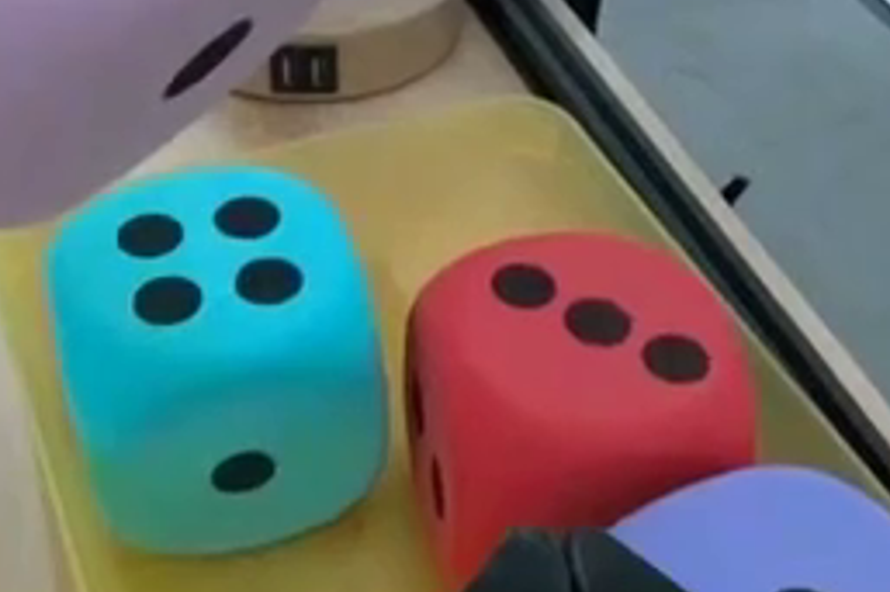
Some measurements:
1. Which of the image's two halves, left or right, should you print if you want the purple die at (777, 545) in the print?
Right.
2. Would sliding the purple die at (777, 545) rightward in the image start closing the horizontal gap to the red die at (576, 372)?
No.
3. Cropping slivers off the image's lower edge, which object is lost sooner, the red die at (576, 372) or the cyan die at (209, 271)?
The red die.
